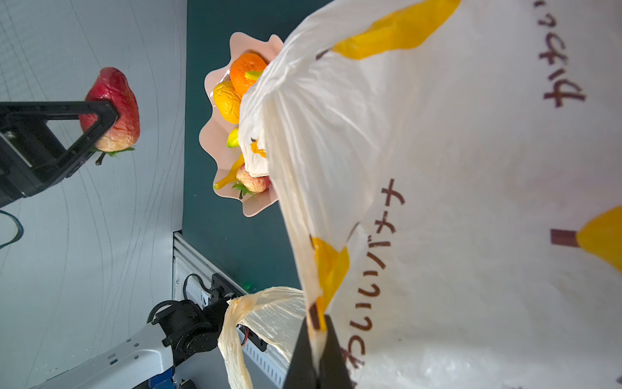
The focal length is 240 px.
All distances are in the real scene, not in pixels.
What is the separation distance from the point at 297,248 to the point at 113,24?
2.222ft

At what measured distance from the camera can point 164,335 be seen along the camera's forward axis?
386 millimetres

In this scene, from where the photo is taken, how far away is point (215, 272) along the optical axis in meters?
0.603

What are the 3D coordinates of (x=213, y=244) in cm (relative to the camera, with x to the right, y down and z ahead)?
(-24.2, 11.6, 59.7)

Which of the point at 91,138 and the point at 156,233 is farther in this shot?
the point at 156,233

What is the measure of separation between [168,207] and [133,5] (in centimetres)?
45.2

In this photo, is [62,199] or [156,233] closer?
[62,199]

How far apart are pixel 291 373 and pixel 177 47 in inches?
28.69

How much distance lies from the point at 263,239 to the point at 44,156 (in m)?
0.323

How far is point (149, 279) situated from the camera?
28.59 inches

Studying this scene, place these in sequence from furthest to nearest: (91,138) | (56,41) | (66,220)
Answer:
(66,220)
(56,41)
(91,138)

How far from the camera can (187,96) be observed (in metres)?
0.614

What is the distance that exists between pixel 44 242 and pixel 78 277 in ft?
0.380

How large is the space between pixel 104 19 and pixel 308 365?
0.705 m

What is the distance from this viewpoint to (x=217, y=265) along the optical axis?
23.34 inches

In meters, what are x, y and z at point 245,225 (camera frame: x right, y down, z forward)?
(-0.137, 0.061, 0.507)

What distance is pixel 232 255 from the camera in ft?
1.792

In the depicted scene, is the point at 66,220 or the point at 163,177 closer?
the point at 66,220

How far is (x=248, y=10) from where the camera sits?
442 mm

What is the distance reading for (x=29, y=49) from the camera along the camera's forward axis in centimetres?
43.3

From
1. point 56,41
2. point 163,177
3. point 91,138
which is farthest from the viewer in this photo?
point 163,177

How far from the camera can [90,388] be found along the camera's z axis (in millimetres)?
314

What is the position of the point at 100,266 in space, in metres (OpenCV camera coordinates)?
(-0.547, 0.174, 0.620)
